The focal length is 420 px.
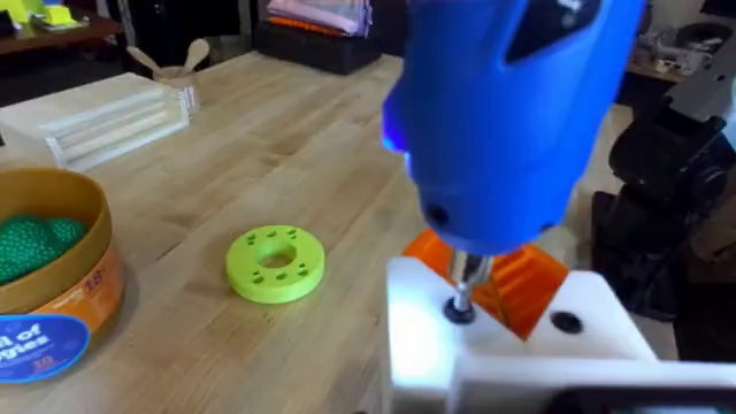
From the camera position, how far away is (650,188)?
0.394 meters

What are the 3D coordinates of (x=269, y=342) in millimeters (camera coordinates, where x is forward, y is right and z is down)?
(345, -78, 108)

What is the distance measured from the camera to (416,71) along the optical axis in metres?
0.103

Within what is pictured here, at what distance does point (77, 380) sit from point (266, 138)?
1.307ft

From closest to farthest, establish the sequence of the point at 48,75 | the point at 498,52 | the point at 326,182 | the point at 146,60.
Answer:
the point at 498,52
the point at 326,182
the point at 146,60
the point at 48,75

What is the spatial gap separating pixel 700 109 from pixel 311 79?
0.644m

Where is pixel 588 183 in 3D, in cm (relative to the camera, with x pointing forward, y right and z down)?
(60.0, 32.0, -4.0)

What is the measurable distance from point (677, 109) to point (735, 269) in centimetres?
120.6

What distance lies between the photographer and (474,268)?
0.124 metres

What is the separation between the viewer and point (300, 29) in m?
0.892

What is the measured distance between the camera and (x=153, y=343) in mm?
335

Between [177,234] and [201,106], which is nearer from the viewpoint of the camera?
[177,234]

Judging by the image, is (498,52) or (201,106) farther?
(201,106)

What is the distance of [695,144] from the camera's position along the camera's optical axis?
14.27 inches

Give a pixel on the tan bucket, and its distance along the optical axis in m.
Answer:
(82, 293), 0.283 m

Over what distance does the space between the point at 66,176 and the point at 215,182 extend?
19.6cm

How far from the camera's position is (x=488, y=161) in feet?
0.342

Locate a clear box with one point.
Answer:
[108, 116]

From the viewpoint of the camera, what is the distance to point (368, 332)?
0.361 metres

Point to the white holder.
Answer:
(426, 332)
